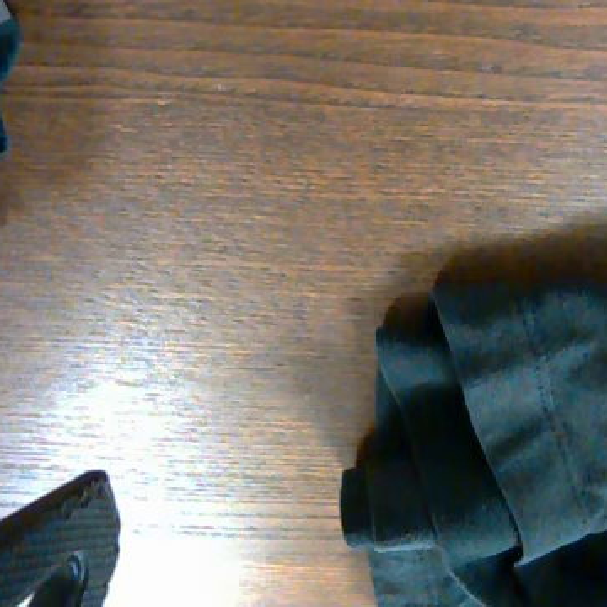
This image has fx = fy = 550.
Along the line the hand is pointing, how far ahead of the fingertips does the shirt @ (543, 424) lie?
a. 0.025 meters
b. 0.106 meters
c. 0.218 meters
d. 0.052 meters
d
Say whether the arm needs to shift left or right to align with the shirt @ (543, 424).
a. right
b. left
a
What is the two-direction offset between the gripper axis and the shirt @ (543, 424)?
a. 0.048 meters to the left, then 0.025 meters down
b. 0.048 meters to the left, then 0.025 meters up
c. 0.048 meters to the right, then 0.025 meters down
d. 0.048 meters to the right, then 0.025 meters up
c
